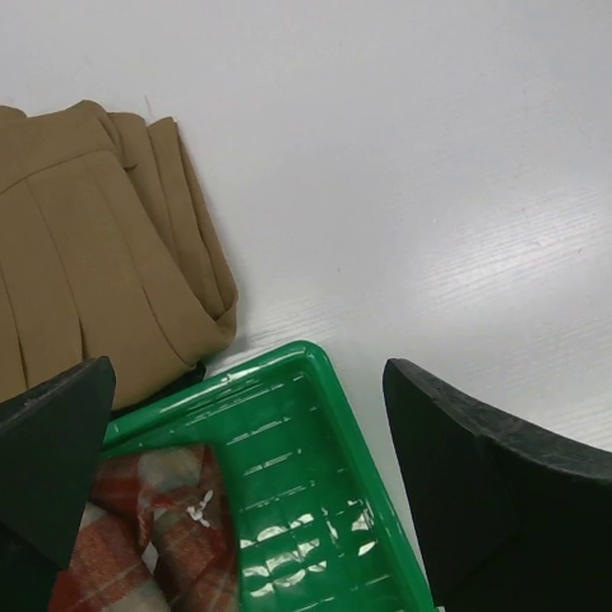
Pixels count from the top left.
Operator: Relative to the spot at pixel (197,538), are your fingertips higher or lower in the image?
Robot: higher
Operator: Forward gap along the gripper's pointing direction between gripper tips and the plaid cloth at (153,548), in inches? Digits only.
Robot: 0.3
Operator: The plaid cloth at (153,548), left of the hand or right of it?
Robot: left
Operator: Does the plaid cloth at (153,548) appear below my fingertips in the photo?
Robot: yes
